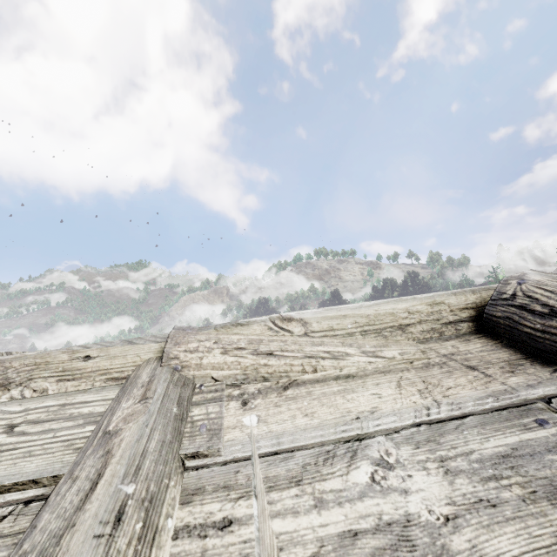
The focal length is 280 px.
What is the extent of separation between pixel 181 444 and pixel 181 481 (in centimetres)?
13

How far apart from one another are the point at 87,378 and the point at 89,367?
0.05 metres

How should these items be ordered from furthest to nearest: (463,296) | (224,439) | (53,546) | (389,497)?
(463,296) > (224,439) > (389,497) > (53,546)

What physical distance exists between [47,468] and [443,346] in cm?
182

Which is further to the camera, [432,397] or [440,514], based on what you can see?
[432,397]

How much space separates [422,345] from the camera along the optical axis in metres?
1.55

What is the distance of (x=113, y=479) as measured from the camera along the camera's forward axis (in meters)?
0.81

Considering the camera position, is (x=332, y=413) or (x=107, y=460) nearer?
(x=107, y=460)

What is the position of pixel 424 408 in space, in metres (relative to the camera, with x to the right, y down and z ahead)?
(0.58, 0.52, 1.11)

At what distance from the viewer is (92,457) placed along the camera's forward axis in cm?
91

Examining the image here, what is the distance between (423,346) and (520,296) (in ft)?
1.85

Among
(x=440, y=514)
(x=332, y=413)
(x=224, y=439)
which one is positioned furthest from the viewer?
(x=332, y=413)

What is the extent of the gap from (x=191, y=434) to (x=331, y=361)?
2.39ft

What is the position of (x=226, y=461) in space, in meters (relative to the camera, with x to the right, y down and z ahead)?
(-0.18, 0.64, 0.97)

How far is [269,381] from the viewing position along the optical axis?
1.39 m

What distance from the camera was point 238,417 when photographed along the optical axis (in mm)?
1175

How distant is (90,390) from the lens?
1.44 meters

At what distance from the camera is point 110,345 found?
5.05ft

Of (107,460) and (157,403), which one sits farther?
(157,403)

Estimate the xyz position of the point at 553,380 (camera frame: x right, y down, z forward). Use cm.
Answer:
(116, 43, 118)

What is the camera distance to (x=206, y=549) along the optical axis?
2.37 feet

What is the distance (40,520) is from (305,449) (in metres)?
0.77

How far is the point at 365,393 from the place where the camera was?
1.23m
